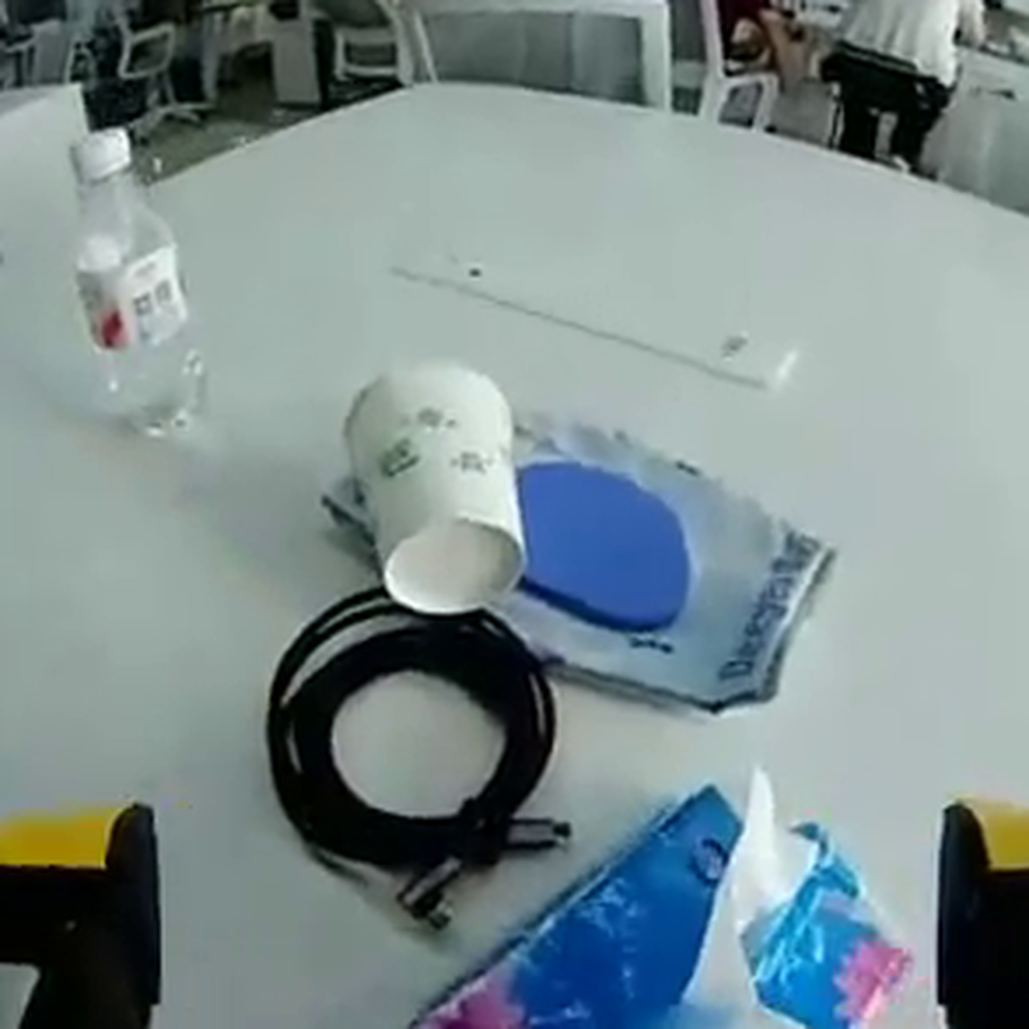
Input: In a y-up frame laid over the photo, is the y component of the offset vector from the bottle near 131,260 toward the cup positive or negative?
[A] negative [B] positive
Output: [A] negative
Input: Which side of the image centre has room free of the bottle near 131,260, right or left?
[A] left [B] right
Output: [B] right
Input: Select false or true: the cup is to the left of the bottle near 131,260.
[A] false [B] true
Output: [A] false
